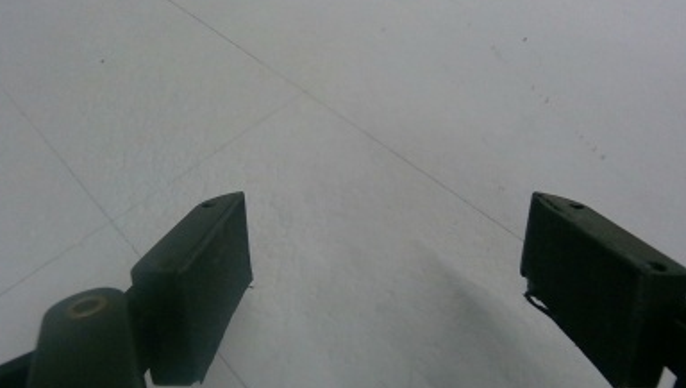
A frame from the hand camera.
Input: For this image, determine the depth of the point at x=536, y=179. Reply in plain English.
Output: The z-distance from the camera to the point at x=536, y=179 is 15.0 centimeters.
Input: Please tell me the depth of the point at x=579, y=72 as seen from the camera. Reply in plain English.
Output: From the lens, the point at x=579, y=72 is about 18.5 centimeters away.
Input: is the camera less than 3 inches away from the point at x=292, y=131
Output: no
